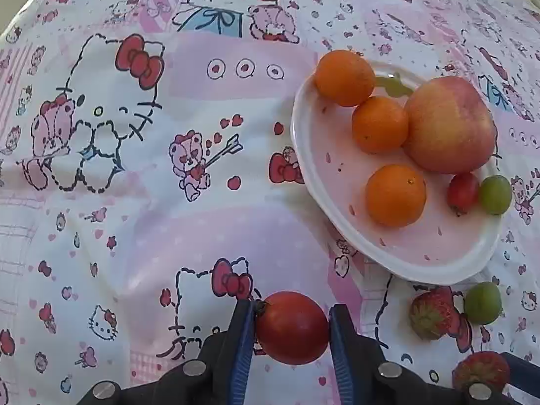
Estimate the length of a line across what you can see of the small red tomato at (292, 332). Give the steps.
Real size ≈ 3.1 cm
Opposite edges: (292, 291), (292, 365)
Size in the image = 365 − 291 = 74 px
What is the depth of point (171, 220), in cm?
16.6
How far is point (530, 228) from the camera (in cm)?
24.9
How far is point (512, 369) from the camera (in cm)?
14.4
